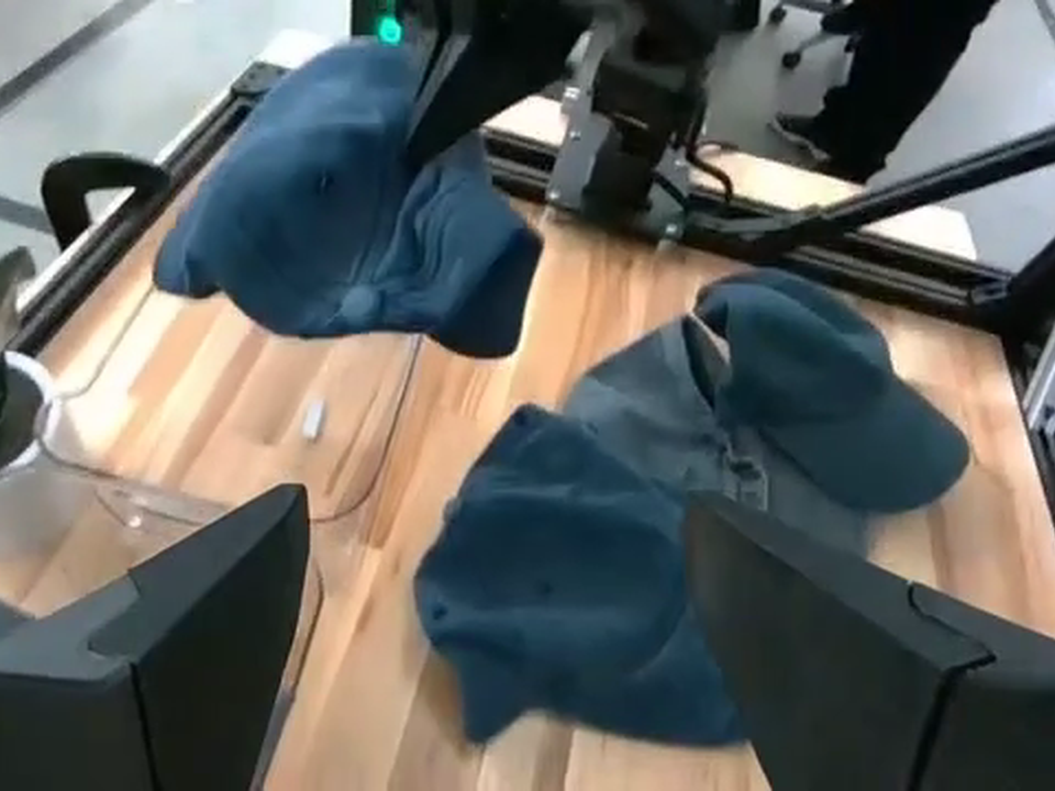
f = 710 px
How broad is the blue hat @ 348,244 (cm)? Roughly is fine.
15

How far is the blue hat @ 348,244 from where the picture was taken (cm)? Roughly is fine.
32

